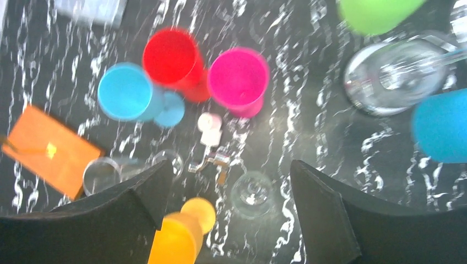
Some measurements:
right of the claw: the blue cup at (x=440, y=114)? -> yes
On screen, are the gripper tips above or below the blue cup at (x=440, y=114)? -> below
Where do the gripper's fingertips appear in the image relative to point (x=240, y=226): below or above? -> above
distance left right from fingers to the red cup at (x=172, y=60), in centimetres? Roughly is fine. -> left: 10 cm
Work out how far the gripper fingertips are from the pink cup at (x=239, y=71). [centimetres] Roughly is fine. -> approx. 25 cm
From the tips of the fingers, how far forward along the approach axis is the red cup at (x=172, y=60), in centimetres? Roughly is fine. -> approx. 27 cm
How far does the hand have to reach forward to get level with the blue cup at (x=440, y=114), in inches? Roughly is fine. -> approx. 4 in
